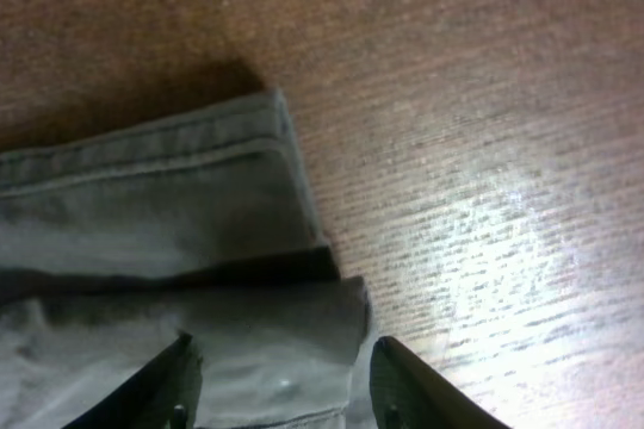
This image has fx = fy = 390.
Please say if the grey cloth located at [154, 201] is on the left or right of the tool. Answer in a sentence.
With the gripper as reference, the grey cloth located at [154, 201] sits to the left.
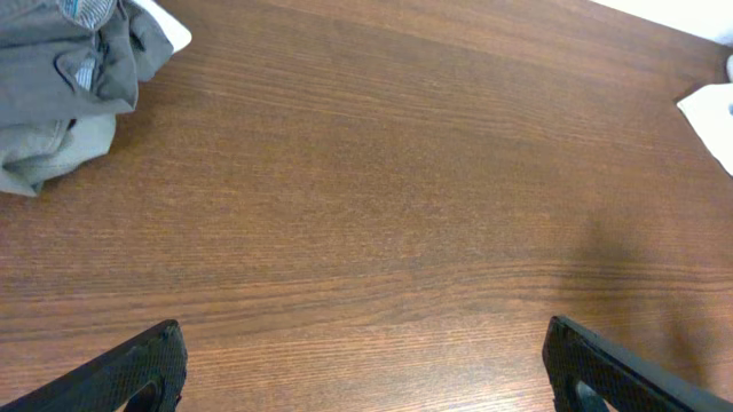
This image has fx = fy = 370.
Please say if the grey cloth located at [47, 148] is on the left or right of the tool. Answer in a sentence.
With the gripper as reference, the grey cloth located at [47, 148] sits to the left.
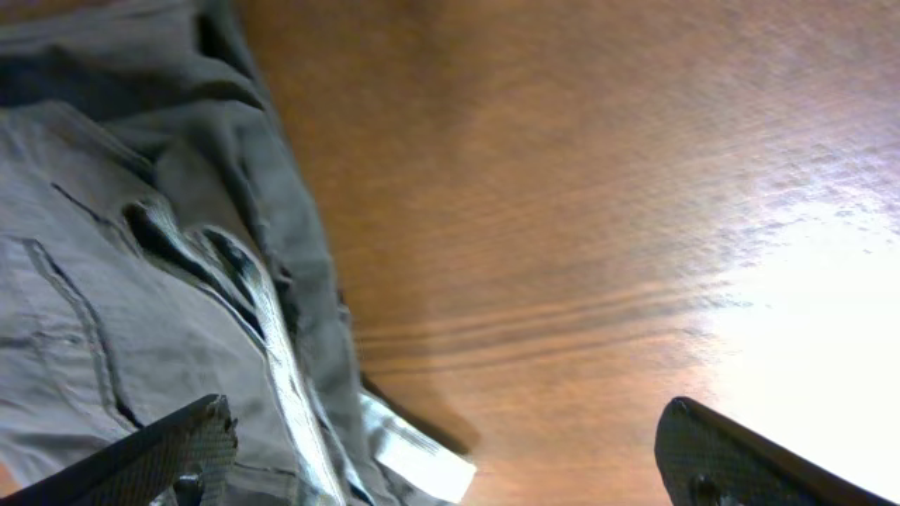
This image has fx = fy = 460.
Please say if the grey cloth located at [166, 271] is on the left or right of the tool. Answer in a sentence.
With the gripper as reference, the grey cloth located at [166, 271] sits to the left.
